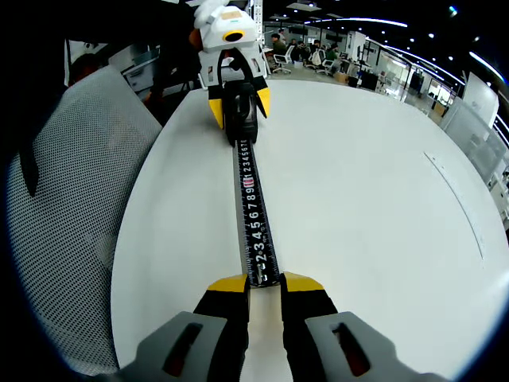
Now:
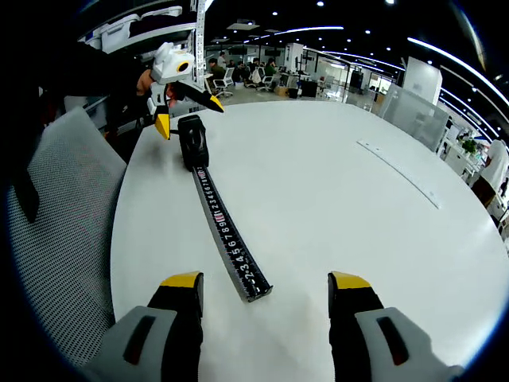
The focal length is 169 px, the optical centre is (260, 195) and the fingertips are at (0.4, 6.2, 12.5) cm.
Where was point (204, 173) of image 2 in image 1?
[247, 149]
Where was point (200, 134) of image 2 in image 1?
[249, 101]
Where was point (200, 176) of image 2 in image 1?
[240, 150]
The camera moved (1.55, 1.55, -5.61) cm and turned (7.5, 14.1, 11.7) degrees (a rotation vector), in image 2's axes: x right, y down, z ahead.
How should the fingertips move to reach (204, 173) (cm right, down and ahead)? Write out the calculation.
Same point in image 1: (247, 149)
Lens distortion: small
Corrected for the turn = (247, 149) rotated by (-7.5, -14.1, -11.7) degrees = (197, 178)
Parallax in x = 197 - 204 = -7 px, too small to triangulate
Depth by eye: about 25.8 cm
Right of the camera: about -8.9 cm
Down from the camera: about -3.5 cm
Offset = (right, down, depth) - fingertips = (-8.9, -3.5, 25.8) - (0.4, 6.2, 12.5) = (-9.3, -9.7, 13.3) cm
Between the fingers? no
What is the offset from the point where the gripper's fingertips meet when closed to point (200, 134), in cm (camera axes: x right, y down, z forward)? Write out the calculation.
Same point in image 1: (249, 101)
Lens distortion: too large to triangulate
Depth by eye: about 26.4 cm
Right of the camera: about -10.4 cm
Down from the camera: about -10.6 cm
Offset = (right, down, depth) - fingertips = (-10.4, -10.6, 26.4) - (0.4, 6.2, 12.5) = (-10.8, -16.8, 13.9) cm
Between the fingers? no
